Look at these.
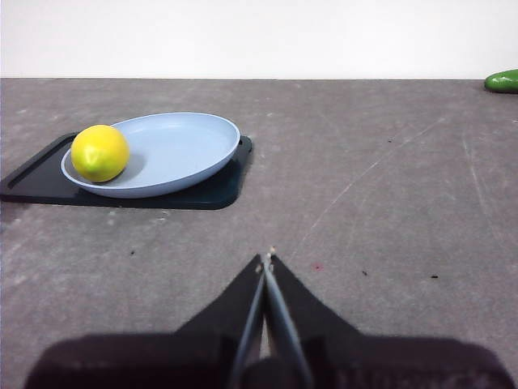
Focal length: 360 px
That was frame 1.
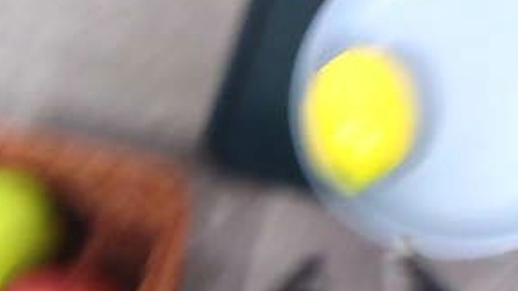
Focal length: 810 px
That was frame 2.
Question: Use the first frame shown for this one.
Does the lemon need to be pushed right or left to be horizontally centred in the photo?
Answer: Right.

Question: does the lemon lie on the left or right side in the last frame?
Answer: Right.

